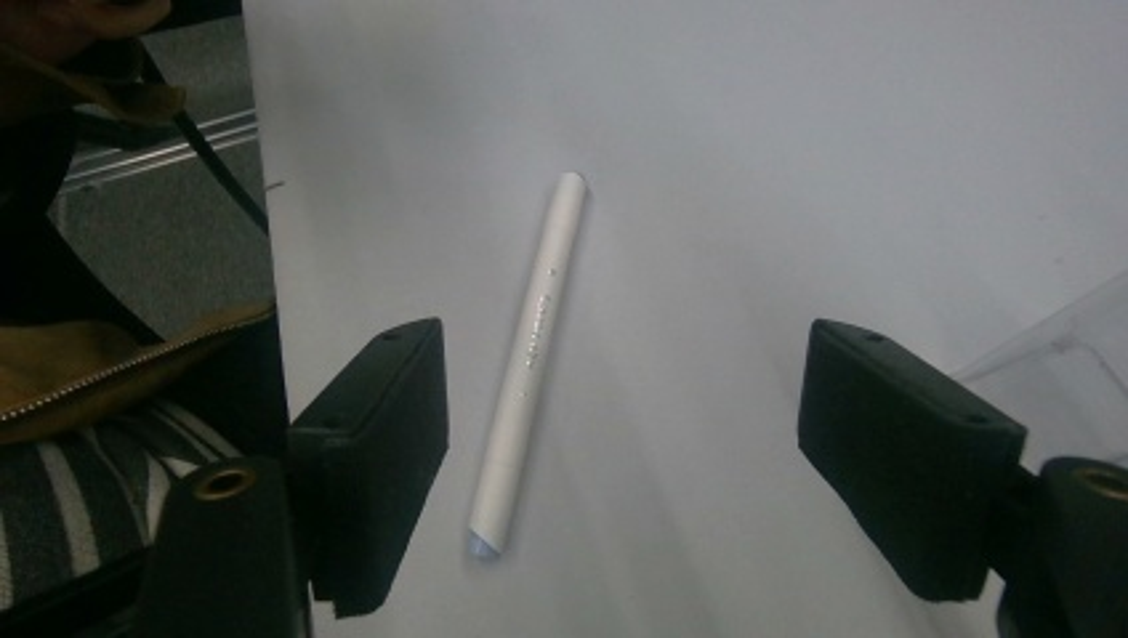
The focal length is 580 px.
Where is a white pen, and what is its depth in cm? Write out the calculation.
Pixel: (514, 410)
Opposite edges: (481, 557), (570, 174)
Span in the image = √((570 - 481)² + (557 - 174)²) = 393 px
Actual span ≈ 14.6 cm
Depth = focal length · actual span / span in the image = 580 · 14.6 / 393 = 21.5 cm
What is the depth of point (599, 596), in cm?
17.9
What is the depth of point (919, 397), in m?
0.068
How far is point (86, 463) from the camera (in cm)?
23.6
